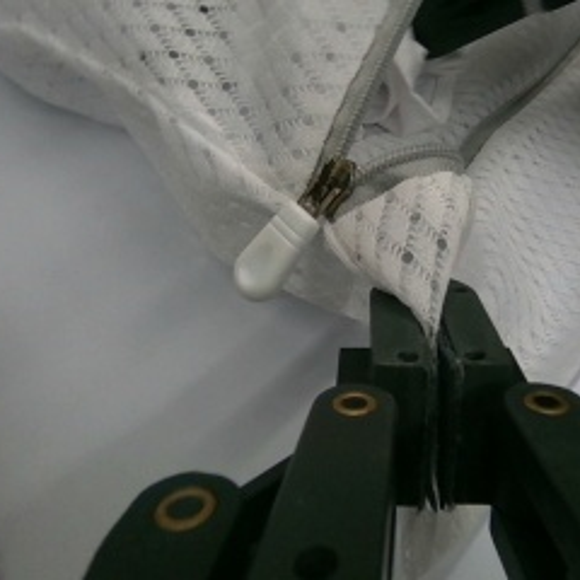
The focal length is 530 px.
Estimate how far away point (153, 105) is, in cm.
11.1
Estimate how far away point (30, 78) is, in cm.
15.3
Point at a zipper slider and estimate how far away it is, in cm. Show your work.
Location: (264, 264)
Edges: (244, 295), (343, 158)
Span in the image = sqrt((343 - 244)^2 + (295 - 158)^2) = 169 px
Actual span: about 3.2 cm
Distance = focal length * actual span / span in the image = 530 * 3.2 / 169 = 10.0 cm
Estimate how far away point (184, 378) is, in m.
0.125
